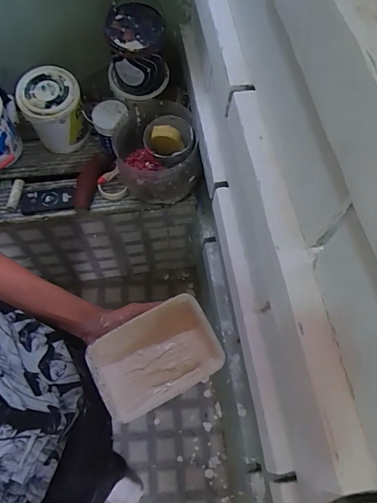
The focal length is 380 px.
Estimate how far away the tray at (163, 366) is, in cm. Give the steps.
Edge pixels: (97, 388), (211, 326)
Real size ≈ 17.8 cm
Size in pixels = √((211 − 97)² + (388 − 326)²) = 130 px
Depth = focal length × real size ÷ size in pixels = 380 × 17.8 ÷ 130 = 52.0 cm
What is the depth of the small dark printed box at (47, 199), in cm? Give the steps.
Edge pixels: (19, 204), (74, 197)
Real size ≈ 17.0 cm
Size in pixels = √((74 − 19)² + (204 − 197)²) = 55 px
Depth = focal length × real size ÷ size in pixels = 380 × 17.0 ÷ 55 = 117.5 cm
